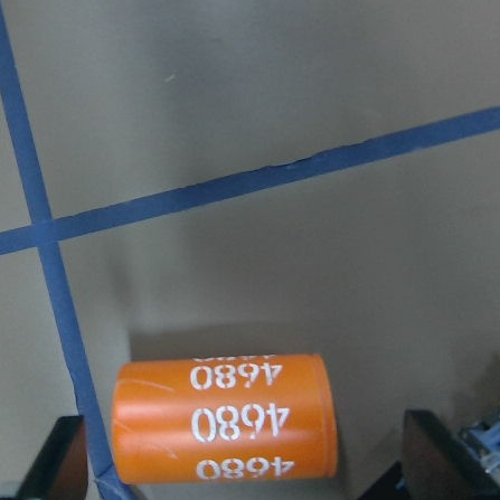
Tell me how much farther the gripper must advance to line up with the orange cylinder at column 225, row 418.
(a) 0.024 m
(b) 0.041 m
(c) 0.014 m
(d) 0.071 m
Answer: (a) 0.024 m
